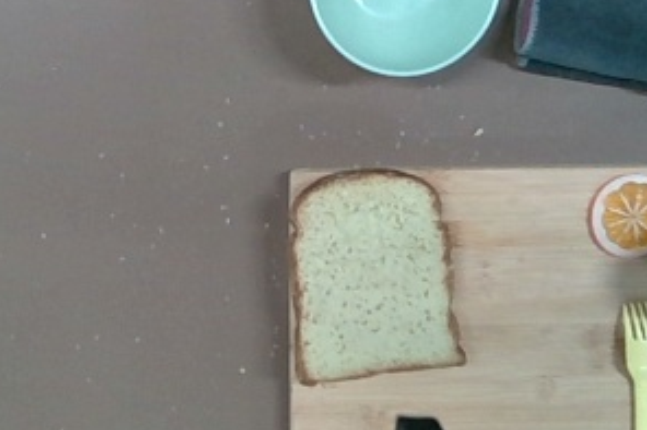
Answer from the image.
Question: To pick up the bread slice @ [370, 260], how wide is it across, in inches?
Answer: My estimate is 4.2 in.

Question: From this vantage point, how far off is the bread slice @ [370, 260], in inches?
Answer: It's about 22.8 in away.

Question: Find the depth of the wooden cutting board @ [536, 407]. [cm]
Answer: 59.1 cm.

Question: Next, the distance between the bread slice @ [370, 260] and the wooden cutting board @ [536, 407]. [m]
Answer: Estimated: 0.160 m.

